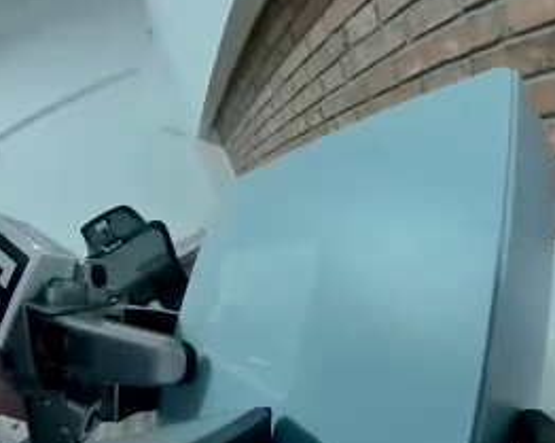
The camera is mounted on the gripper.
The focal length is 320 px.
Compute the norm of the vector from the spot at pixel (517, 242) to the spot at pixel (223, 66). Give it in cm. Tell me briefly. Best guess: 140.1 cm.
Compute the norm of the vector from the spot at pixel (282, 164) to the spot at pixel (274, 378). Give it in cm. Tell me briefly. About 8.5 cm apart.
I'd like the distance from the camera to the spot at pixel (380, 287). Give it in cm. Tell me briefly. Estimated at 7.7 cm.
